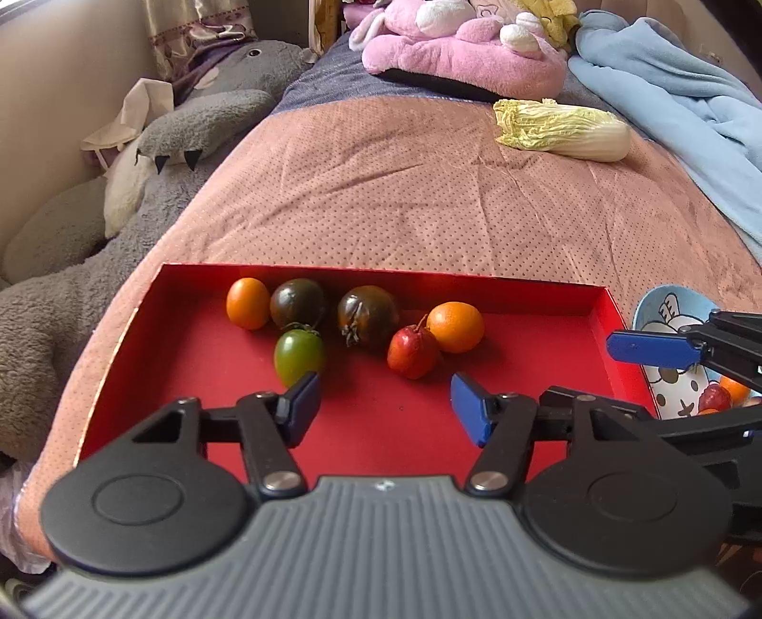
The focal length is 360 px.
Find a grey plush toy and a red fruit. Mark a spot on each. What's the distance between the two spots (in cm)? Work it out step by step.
Grey plush toy: at (143, 181), depth ≈ 62.2 cm
Red fruit: at (412, 353), depth ≈ 19.3 cm
Offset in the image plane ≈ 62.0 cm
Depth offset = 62.2 − 19.3 = 42.9 cm
Distance = √(offset in the image plane² + depth offset²) = √(62.0² + 42.9²) = 75.4 cm
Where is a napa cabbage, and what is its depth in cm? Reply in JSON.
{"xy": [562, 129], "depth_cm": 39.2}
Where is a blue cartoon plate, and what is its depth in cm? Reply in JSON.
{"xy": [667, 310], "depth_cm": 25.2}
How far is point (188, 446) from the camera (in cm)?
6.6
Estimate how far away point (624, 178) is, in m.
0.39
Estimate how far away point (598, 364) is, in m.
0.22
